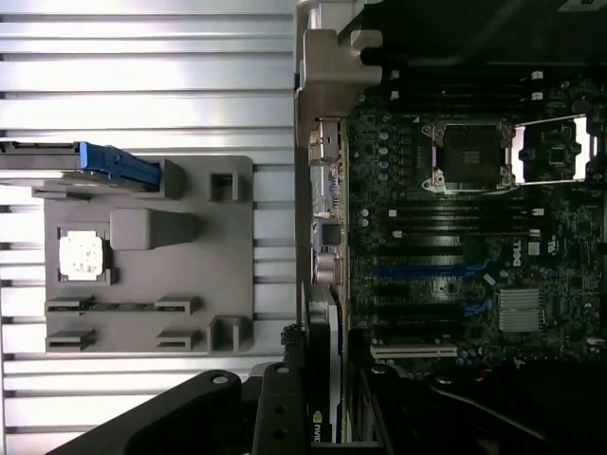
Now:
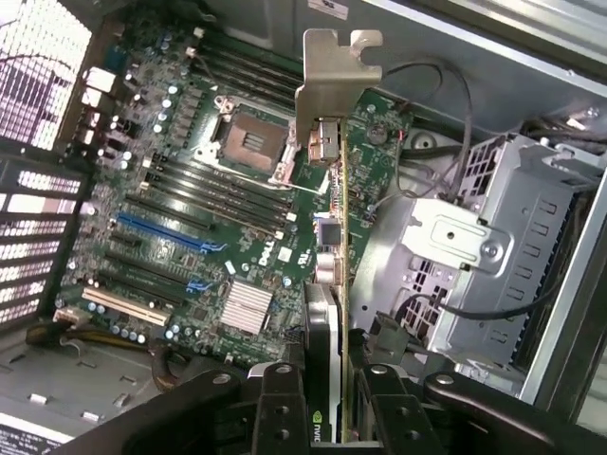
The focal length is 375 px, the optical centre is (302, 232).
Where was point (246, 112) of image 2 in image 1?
[454, 131]
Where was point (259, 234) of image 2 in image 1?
[505, 239]
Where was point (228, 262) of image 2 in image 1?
[485, 275]
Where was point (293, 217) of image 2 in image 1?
[541, 211]
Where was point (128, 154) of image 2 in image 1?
[365, 211]
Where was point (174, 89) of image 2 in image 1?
[386, 135]
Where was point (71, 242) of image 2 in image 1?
hidden
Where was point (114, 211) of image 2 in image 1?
[366, 269]
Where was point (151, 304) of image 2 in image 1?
[436, 341]
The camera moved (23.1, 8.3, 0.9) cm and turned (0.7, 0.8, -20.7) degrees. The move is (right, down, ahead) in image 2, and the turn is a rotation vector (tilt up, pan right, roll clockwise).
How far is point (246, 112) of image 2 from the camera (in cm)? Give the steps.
Match in image 1: (454, 131)
Lens distortion: small
Corrected for the turn = (454, 131) rotated by (-0.7, -0.8, 20.7) degrees = (472, 195)
Shift in x = 472 - 246 = 226 px
Pixels from centre = 472 - 302 = 170 px
Depth = (focal length * move right - pixels from centre * move ahead) / shift = (375 * 23.1 - 170 * 0.9) / 226 = (8662.5 - 153) / 226 = 8509.5 / 226 = 37.7 cm
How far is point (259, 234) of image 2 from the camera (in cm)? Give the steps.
Match in image 1: (505, 239)
Lens distortion: small
Corrected for the turn = (505, 239) rotated by (-0.7, -0.8, 20.7) degrees = (482, 313)
Shift in x = 482 - 259 = 223 px
Pixels from centre = 482 - 302 = 180 px
Depth = (focal length * move right - pixels from centre * move ahead) / shift = (375 * 23.1 - 180 * 0.9) / 223 = (8662.5 - 162) / 223 = 8500.5 / 223 = 38.1 cm
